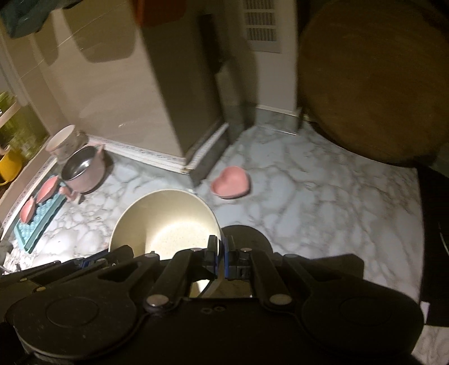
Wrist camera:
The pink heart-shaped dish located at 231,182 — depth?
Approx. 16.5 inches.

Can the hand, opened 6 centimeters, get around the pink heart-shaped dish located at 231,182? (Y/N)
N.

